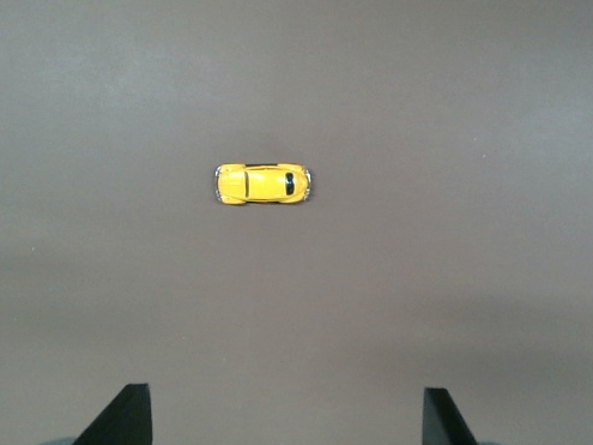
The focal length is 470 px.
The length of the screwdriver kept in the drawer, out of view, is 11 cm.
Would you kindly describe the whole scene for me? A small yellow toy car is seen from above, lying on a plain, greyish-brown surface. Two dark gripper tips poke into view along the bottom edge, and the rest of the surface is mostly empty.
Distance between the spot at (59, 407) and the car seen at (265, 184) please about 405 mm
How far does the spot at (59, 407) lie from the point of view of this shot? about 617 mm
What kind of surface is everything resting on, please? A plain, greyish-brown flat surface
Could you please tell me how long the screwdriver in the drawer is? The screwdriver in the drawer is 11 cm long.
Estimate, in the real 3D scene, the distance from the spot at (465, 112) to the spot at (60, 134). about 487 mm
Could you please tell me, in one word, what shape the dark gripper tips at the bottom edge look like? Triangular
